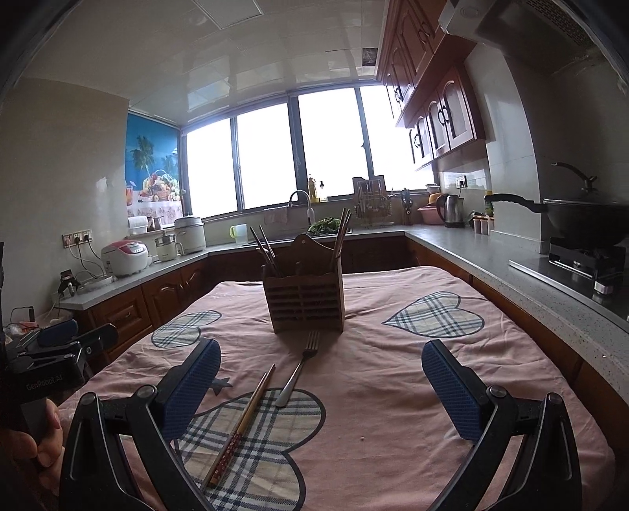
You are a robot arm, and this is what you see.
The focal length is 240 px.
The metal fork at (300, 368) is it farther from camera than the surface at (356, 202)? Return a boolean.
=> false
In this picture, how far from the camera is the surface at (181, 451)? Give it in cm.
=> The camera is 18.0 cm from the surface at (181, 451).
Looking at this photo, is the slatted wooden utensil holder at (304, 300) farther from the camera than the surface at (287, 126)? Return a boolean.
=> false
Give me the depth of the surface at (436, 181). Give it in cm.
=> I'd say 201.7 cm.
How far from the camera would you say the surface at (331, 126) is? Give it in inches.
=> It's 81.9 in away.
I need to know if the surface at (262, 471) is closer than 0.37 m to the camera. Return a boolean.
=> true
